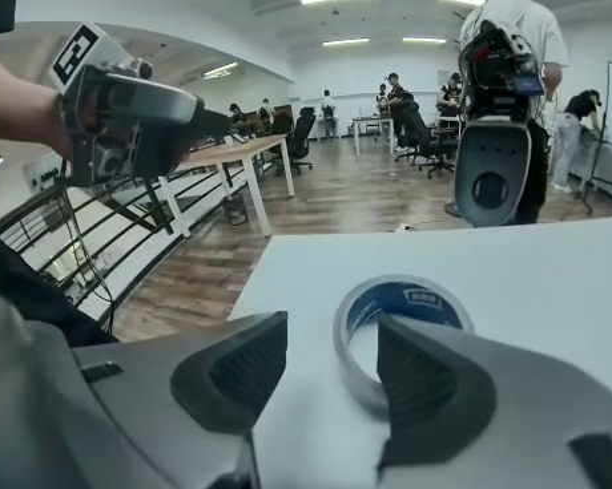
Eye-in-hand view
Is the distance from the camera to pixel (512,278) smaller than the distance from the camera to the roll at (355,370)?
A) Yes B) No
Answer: B
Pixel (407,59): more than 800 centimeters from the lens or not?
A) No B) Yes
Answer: A
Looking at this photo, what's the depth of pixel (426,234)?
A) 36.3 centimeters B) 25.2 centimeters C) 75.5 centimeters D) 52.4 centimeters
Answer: B
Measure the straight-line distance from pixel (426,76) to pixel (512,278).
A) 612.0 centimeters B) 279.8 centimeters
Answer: A
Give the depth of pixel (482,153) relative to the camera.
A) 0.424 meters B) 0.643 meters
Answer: B
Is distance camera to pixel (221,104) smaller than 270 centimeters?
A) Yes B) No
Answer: B
